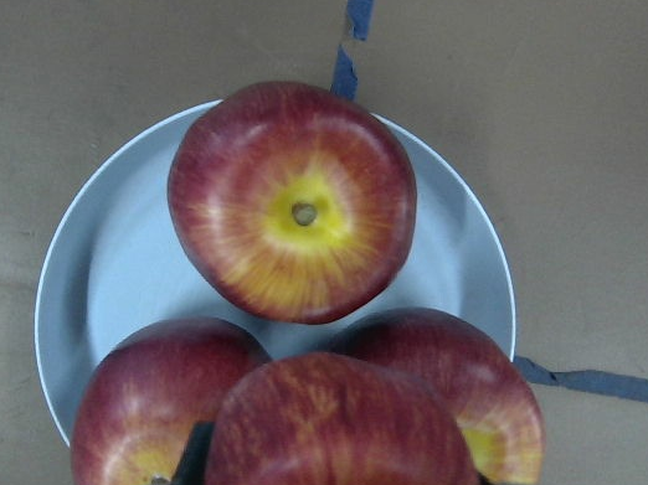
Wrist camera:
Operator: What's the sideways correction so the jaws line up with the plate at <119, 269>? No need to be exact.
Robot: 7 cm left.
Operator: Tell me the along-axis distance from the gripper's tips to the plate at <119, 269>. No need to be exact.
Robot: 7 cm.
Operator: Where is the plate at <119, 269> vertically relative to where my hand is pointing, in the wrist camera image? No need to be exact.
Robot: 4 cm up.
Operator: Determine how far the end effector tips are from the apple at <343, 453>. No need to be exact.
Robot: 6 cm.
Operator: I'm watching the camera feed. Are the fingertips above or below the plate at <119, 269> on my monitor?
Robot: Below.
